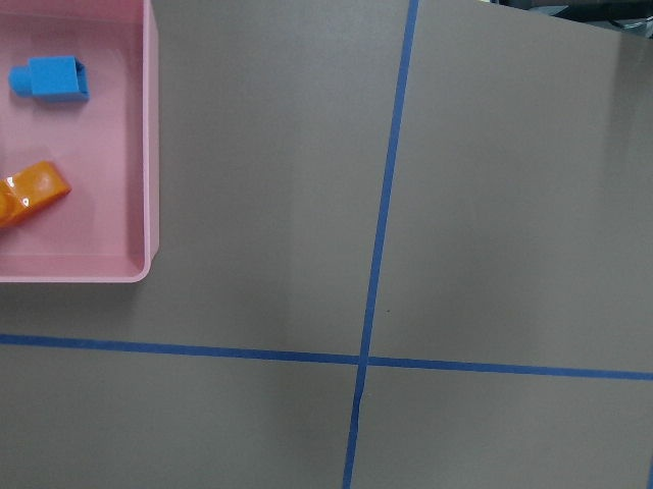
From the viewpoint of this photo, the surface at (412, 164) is 50.7 centimeters away.
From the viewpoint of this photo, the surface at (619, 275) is 56.6 centimeters away.
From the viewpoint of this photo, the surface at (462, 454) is 54.7 centimeters away.
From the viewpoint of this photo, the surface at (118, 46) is 44.3 centimeters away.
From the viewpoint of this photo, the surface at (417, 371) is 52.8 centimeters away.
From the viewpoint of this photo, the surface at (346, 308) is 50.6 centimeters away.
